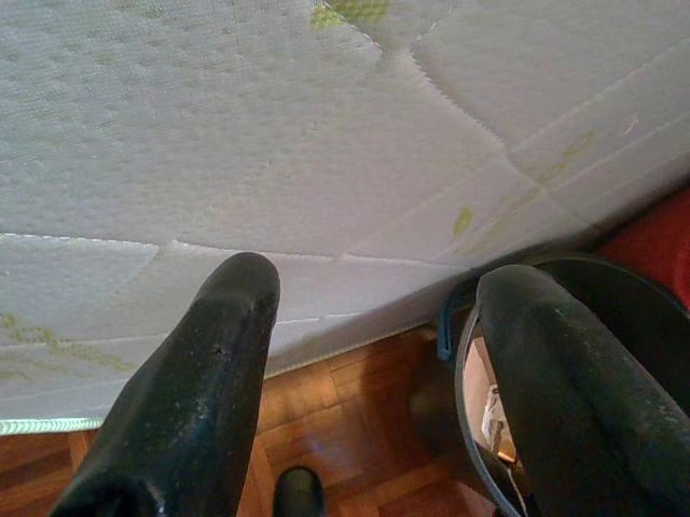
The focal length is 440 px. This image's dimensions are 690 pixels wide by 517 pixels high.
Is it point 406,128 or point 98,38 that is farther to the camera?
point 406,128

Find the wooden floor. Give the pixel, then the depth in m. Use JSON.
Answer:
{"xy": [345, 432], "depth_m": 0.640}

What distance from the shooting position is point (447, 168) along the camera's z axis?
0.709 feet

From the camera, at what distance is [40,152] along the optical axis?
0.12 metres

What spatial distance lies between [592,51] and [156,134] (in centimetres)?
16.3

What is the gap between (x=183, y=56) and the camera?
105 millimetres

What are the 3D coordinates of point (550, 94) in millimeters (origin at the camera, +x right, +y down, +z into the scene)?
(87, -71, 185)

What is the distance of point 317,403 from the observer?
650 millimetres

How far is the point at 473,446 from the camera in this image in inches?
14.86

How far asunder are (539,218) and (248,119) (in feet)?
1.00

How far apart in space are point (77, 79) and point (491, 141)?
0.554 feet

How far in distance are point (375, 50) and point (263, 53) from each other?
1.33 inches

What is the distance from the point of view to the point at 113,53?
0.10 m

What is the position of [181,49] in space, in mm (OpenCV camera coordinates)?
(-40, -50, 103)

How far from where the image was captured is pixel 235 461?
0.07m

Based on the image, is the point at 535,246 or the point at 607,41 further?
the point at 535,246

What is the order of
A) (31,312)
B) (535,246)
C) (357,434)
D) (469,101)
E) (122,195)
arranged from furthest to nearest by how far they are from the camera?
(357,434), (535,246), (31,312), (469,101), (122,195)

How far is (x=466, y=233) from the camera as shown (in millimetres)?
333
